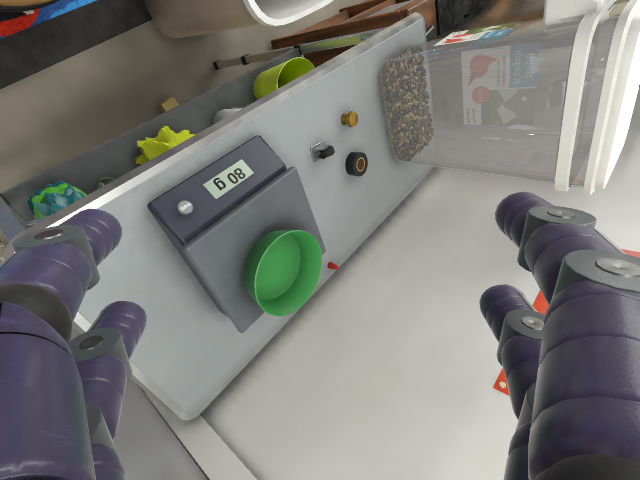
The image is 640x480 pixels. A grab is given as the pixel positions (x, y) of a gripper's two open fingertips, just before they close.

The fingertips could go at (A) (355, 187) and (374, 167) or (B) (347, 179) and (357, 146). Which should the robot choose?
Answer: B

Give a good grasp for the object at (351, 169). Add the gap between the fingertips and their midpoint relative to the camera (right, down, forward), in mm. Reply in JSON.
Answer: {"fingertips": [[352, 180], [356, 146]], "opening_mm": 74, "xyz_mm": [75, -167, 760]}

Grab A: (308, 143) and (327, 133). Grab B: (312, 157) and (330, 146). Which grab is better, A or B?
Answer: B

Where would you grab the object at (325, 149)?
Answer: [[318, 140], [323, 161]]

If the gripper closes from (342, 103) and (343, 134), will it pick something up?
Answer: Yes

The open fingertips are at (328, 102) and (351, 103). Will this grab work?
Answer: No

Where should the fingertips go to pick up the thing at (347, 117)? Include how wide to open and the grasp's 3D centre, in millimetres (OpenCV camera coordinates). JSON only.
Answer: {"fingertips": [[345, 131], [346, 106]], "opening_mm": 48, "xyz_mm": [53, -248, 704]}

